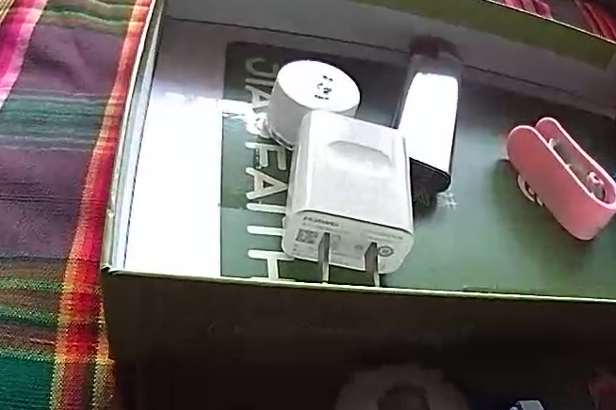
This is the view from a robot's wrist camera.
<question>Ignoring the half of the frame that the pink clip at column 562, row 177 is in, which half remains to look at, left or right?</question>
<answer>left</answer>
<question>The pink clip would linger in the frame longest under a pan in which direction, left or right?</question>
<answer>right</answer>
